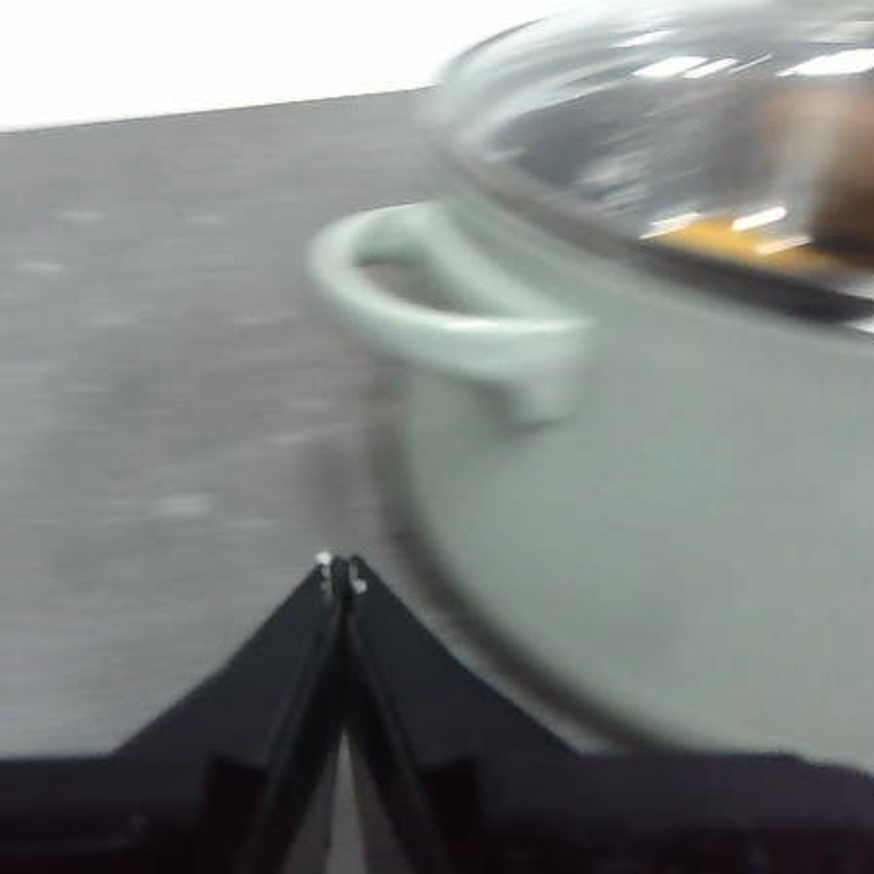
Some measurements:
How far does the lid at (752, 152) sit to either side of the jaws? Answer: It comes to 155 mm right.
In the image seen by the wrist camera, must the arm shift upward or downward to aim at the lid at (752, 152)? Answer: Shift up, then it points at the lid at (752, 152).
What is the depth gap between the gripper fingertips and the lid at (752, 152), along the approach direction only? Answer: Approximately 233 mm.
